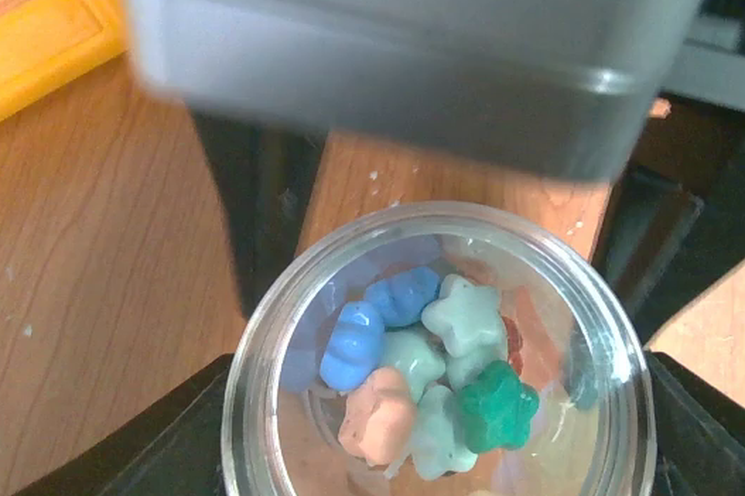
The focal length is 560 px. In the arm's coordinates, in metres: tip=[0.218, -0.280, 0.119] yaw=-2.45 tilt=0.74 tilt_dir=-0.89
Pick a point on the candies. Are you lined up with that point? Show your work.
Candies: at (419, 379)
Spot straight below the gripper: (442, 380)
Error right in the image ≈ -0.006 m
Error up in the image ≈ 0.000 m
Image right, in the arm's axes = (cos(yaw), sin(yaw)) = (cos(-2.45), sin(-2.45)) = (-0.770, -0.638)
Image up, in the arm's axes = (-sin(yaw), cos(yaw)) = (0.638, -0.770)
Move = error right × image right + error up × image up = -0.006 × (-0.770, -0.638) + 0.000 × (0.638, -0.770) = (0.005, 0.004) m
Target = tip + move = (0.218, -0.280) + (0.005, 0.004) = (0.223, -0.276) m
Length of the move = √(0.005² + 0.004²) = 0.006 m
Lined up (within 0.02 m)? 0.006 < 0.02, so yes
